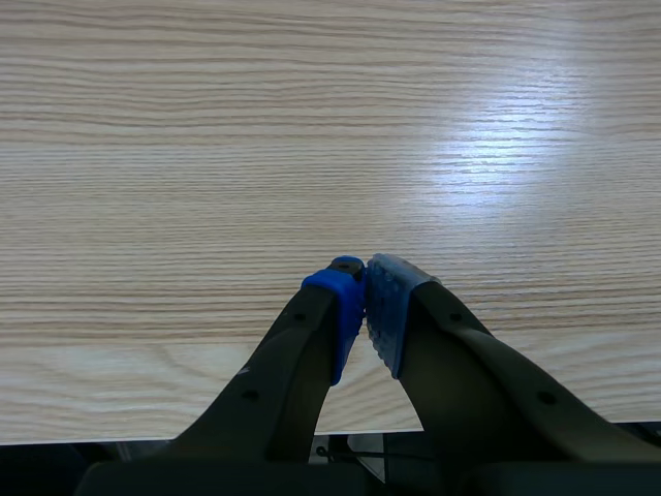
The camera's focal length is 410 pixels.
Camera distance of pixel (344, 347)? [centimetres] 11.3
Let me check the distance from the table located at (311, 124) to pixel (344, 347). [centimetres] 11.0
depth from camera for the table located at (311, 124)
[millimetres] 182
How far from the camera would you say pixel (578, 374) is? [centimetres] 15.9
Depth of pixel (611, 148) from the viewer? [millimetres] 182
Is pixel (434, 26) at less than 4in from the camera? No.
